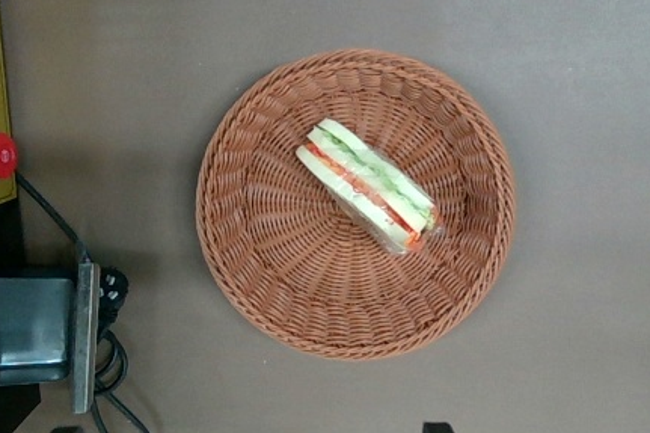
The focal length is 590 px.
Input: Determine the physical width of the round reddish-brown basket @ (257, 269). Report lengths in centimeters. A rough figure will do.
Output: About 29 cm.
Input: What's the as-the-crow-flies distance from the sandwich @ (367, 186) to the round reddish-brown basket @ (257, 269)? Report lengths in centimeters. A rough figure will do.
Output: About 16 cm.
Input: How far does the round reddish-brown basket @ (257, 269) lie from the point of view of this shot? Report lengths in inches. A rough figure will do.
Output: About 23 in.
